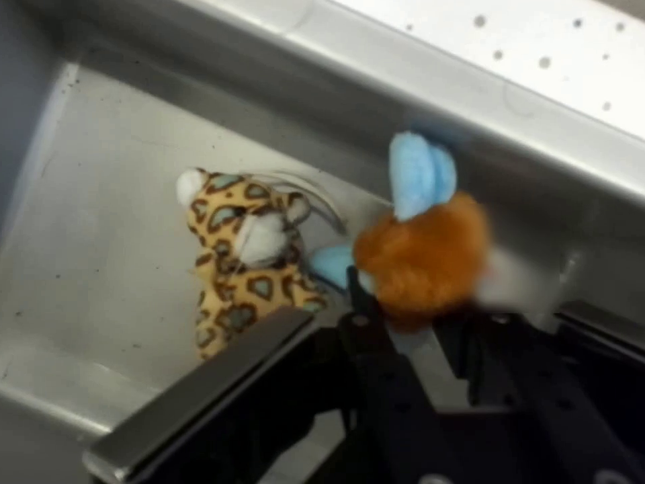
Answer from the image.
**Question:** How far into the scene is the sink @ [102, 234], counting from the camera?
**Answer:** around 7.5 inches

**Question:** How far off is the point at [532, 87] from whoever took this picture?
**Answer:** around 5.1 inches

**Question:** What's the camera depth reading for the point at [164, 214]?
**Answer:** around 7.5 inches

**Question:** How far apart are the sink @ [102, 234] and the point at [116, 39] in real space, point to point?
**Answer:** around 2.8 inches

**Question:** What's the z-distance of the point at [525, 379] from the camera?
**Answer:** around 3.7 inches

**Question:** Judging from the image, how far is the point at [164, 214] from the point at [2, 285]?
**Answer:** around 2.7 inches

**Question:** How far is the point at [525, 379] to the point at [283, 187]?
**Answer:** around 4.6 inches

